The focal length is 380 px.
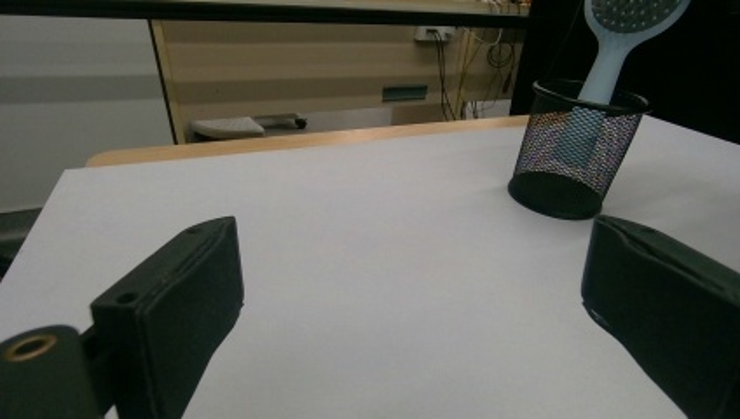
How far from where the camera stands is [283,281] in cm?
23.4

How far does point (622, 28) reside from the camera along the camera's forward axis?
11.77 inches

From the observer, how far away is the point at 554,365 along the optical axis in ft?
0.633

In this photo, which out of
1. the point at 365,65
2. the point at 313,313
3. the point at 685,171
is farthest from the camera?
the point at 365,65

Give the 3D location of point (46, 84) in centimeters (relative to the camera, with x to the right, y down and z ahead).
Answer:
(-92.5, -35.7, 107.2)

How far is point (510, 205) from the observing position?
33.7cm

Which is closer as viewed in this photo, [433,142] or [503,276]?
[503,276]

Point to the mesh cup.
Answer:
(571, 149)

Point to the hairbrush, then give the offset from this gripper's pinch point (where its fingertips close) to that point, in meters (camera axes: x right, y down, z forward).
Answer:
(616, 44), offset (0.190, -0.142, 0.191)

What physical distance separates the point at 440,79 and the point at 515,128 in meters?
1.195

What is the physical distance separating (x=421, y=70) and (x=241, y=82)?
2.373 ft

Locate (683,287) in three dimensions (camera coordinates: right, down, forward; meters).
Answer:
(0.055, 0.014, 0.066)

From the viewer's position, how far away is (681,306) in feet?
0.218

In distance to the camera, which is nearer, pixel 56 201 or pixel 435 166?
pixel 56 201

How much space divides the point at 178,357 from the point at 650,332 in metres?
0.088

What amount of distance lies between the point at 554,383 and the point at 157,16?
1046 millimetres

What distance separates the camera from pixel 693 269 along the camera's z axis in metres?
0.066

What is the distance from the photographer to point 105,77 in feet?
3.691

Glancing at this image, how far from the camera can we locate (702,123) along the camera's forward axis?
0.982m
